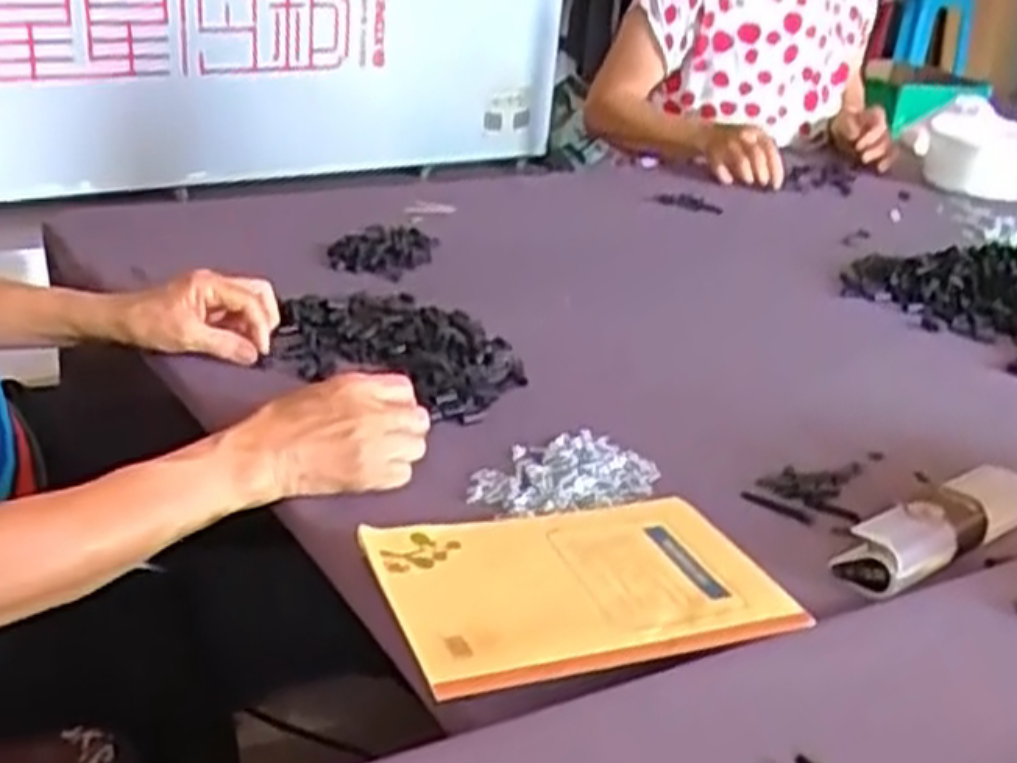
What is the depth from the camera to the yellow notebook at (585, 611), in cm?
63.9
